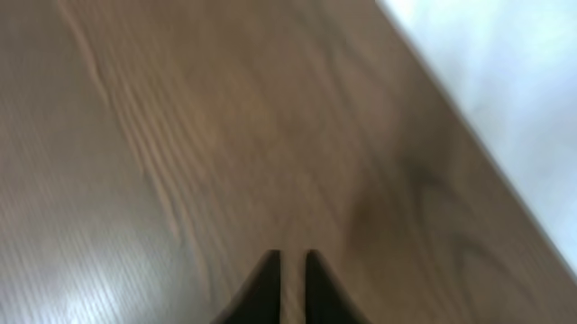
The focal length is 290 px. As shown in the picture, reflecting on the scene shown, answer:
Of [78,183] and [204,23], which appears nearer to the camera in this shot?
[78,183]

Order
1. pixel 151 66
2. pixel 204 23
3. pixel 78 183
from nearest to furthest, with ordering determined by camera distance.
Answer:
pixel 78 183 < pixel 151 66 < pixel 204 23

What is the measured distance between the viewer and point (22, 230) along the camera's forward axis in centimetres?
25.8

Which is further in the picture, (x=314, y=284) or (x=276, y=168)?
(x=276, y=168)

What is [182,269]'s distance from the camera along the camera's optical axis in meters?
0.270

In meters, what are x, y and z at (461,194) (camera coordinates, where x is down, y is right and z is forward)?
(0.037, 0.194, 0.333)

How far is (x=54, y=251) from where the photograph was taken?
258 millimetres

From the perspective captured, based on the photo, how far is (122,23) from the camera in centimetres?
31.9

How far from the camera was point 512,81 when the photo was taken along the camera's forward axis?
0.309 metres

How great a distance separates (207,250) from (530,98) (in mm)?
362

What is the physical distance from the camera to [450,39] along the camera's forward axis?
1.133 feet

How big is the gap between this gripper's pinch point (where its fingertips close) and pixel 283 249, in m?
0.200

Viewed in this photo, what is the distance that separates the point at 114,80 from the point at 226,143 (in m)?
0.135

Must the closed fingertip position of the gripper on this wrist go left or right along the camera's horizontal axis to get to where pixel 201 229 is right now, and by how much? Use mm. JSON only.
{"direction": "left", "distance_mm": 85}

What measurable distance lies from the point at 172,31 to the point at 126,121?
0.115 m

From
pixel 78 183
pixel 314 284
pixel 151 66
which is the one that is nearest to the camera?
pixel 314 284

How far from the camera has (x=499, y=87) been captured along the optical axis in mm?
322

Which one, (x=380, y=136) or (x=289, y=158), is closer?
(x=289, y=158)

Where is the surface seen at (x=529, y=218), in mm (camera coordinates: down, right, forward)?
(65, 280, 339)

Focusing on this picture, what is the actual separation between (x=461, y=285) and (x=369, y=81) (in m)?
0.248

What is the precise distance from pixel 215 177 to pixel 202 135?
0.047m

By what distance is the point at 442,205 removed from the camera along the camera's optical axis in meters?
0.326

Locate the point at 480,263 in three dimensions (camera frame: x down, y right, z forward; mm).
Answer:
(110, 208, 317)

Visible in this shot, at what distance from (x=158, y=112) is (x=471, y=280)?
375mm

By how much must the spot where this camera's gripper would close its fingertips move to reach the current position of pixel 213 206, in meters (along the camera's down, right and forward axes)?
(0.010, -0.076, 0.193)

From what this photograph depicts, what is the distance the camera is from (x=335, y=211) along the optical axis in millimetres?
306

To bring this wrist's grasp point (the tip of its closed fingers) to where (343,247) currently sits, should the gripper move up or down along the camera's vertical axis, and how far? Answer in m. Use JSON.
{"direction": "down", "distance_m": 0.053}
